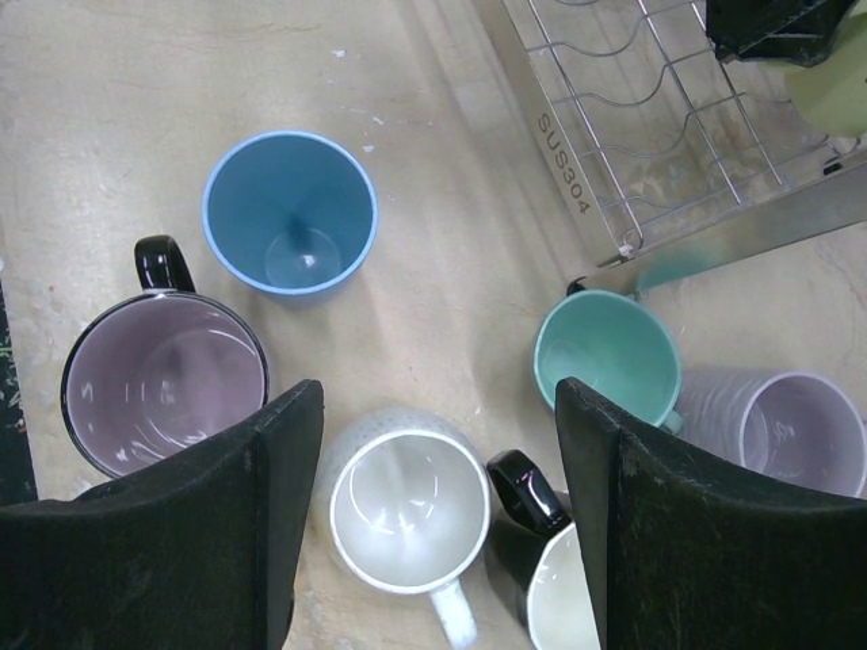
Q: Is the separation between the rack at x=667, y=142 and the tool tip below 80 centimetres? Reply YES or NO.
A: YES
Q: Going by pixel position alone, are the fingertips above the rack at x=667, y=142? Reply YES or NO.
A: NO
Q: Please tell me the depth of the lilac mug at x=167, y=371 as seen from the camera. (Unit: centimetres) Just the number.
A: 30.0
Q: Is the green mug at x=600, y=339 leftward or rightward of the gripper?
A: right
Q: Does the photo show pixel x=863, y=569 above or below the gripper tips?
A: below
